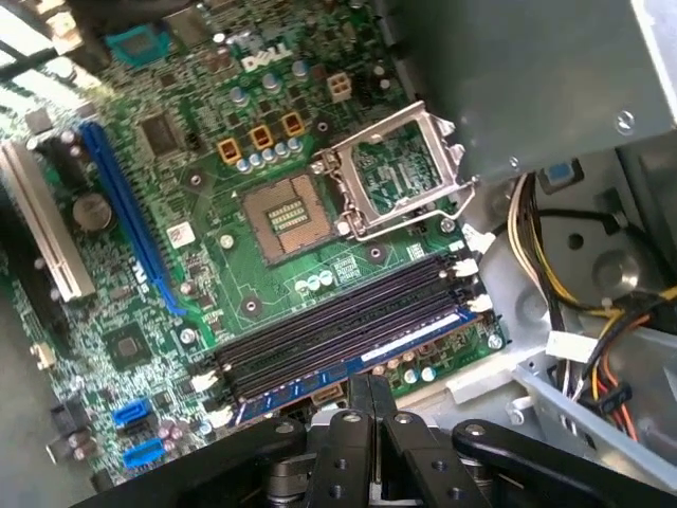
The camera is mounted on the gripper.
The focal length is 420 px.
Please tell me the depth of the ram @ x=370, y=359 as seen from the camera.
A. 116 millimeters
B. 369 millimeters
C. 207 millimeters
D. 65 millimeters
C.

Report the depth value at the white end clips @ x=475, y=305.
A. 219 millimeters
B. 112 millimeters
A.

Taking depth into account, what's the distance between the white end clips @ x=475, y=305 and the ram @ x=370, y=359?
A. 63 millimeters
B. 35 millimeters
A.

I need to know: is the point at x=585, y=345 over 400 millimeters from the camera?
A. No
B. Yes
A.

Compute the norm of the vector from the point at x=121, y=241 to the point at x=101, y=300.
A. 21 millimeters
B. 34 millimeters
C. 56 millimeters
B.

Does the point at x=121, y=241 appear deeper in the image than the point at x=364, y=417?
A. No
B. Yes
B.

